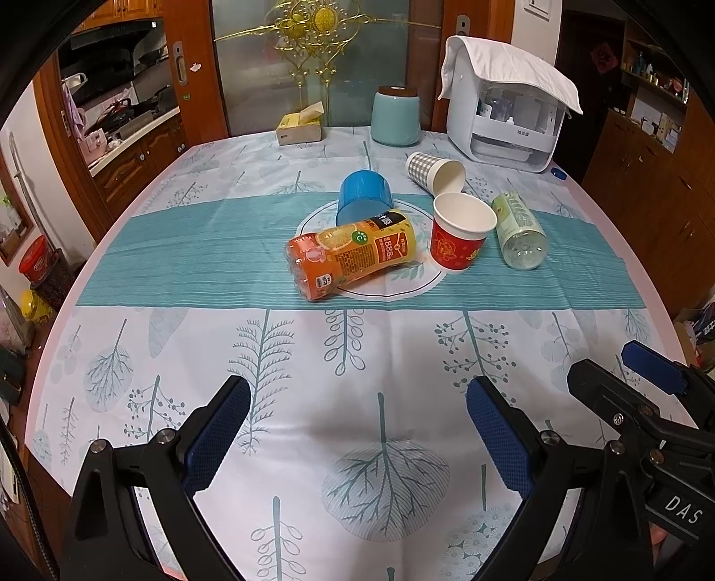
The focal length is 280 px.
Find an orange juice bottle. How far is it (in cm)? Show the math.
Pixel: (353, 255)
Opposite edges: (344, 224), (360, 279)
Apparent span = sqrt((360 - 344)^2 + (279 - 224)^2) = 57 px
Actual span: about 5.5 cm
Distance = focal length * actual span / apparent span = 280 * 5.5 / 57 = 27.0 cm
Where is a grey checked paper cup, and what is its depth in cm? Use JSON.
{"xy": [435, 172], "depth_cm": 35.2}
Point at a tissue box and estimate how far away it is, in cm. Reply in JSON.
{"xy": [300, 128], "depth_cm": 51.3}
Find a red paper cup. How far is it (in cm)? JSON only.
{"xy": [460, 235], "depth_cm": 24.8}
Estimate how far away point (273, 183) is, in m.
0.428
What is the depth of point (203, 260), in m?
0.316
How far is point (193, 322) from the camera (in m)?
0.260
